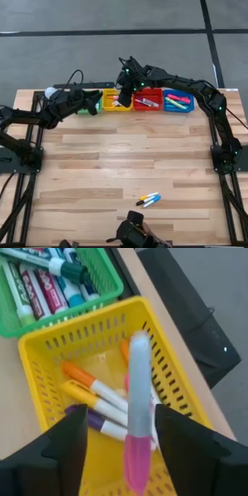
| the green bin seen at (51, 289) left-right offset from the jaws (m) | left: 0.062 |
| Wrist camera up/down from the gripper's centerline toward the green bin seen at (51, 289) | up |
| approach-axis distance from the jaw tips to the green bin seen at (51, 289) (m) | 0.158 |
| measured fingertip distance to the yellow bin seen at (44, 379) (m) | 0.102 |
